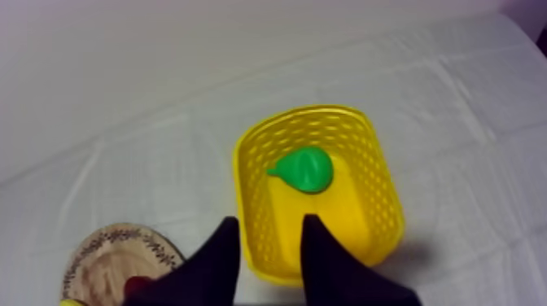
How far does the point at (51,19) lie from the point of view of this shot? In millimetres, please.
Maybe 383 millimetres.
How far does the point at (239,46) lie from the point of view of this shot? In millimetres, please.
Maybe 547 millimetres.
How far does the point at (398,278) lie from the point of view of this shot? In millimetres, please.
Maybe 388 millimetres.
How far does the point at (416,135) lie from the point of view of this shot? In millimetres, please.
Maybe 479 millimetres.
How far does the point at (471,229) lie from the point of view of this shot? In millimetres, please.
Maybe 396 millimetres.
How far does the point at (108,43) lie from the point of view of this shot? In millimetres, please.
Maybe 460 millimetres.
